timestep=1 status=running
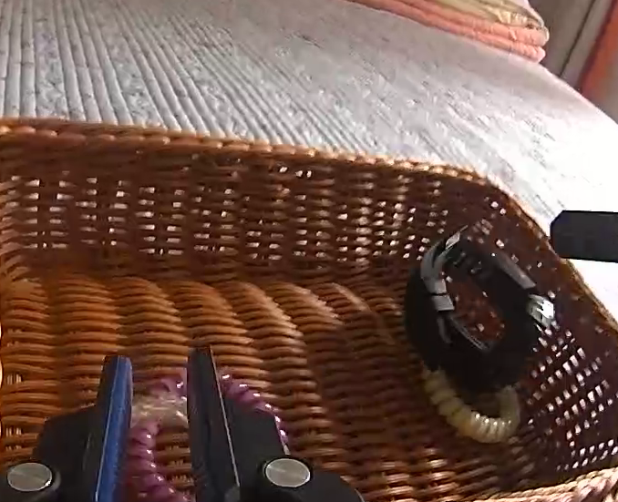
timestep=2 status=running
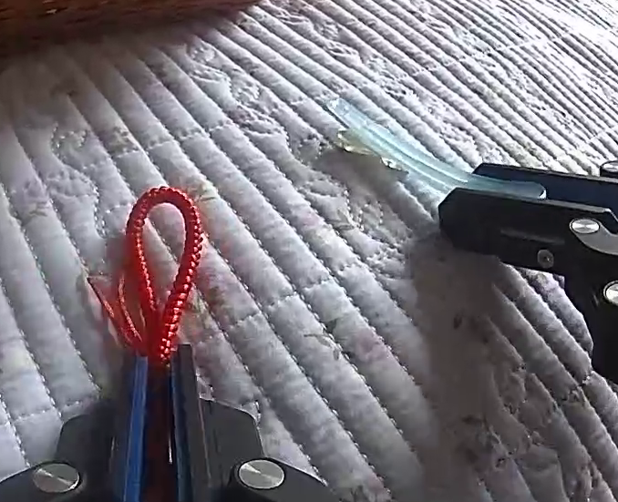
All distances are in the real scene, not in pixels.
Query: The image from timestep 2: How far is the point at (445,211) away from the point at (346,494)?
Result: about 8.5 cm
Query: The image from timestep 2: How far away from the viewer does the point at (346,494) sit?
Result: about 11.5 cm
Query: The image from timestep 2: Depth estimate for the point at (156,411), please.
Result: about 10.4 cm
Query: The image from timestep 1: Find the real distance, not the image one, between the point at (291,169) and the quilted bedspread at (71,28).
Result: about 34.6 cm
